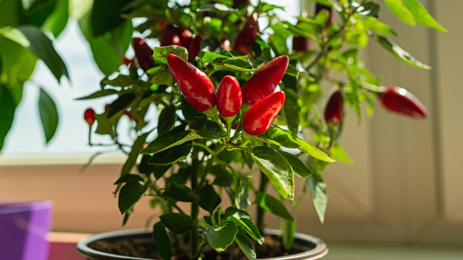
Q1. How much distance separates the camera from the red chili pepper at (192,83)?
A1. 291 mm

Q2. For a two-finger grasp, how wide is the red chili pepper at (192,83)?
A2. 13 mm

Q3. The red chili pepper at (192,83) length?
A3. 30 mm

